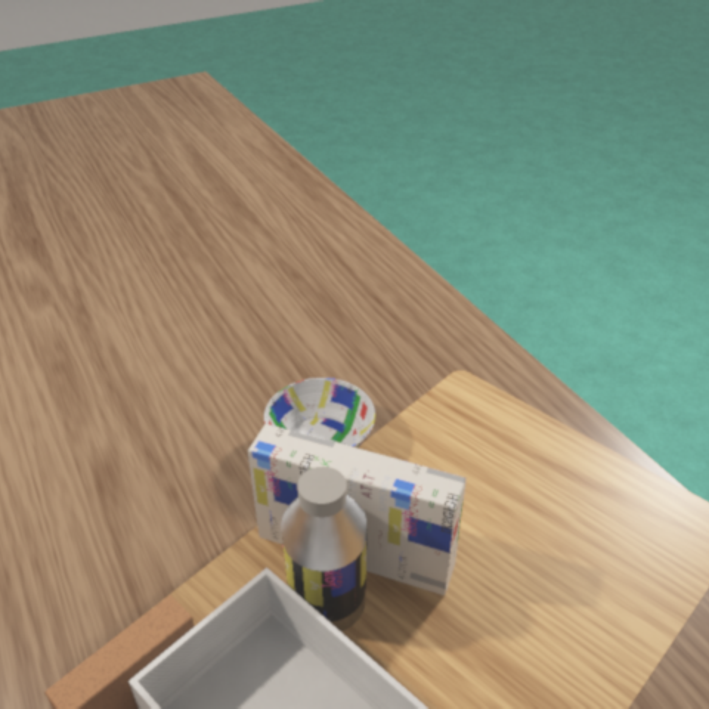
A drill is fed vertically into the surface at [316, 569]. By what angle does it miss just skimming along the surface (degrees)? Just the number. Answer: 0
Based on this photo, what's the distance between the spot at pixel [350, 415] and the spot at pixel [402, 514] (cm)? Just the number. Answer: 18
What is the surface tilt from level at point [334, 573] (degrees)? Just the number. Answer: 90
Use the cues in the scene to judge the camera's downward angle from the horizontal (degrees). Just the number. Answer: 39
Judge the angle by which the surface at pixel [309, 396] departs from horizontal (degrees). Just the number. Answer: 61
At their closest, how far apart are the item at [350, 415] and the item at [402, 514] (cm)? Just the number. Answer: 3
